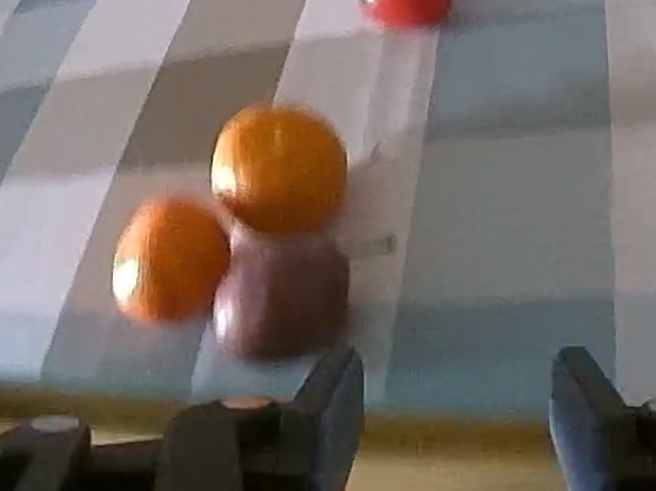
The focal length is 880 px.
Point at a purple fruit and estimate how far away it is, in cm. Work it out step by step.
Pixel: (280, 305)
Endpoints: (216, 296), (349, 299)
Size in pixels = sqrt((349 - 216)^2 + (299 - 296)^2) = 133 px
Actual size: about 3.8 cm
Depth = focal length * actual size / size in pixels = 880 * 3.8 / 133 = 25.1 cm
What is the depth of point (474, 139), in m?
0.298
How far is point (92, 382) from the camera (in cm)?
26.6
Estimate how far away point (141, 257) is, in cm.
25.6
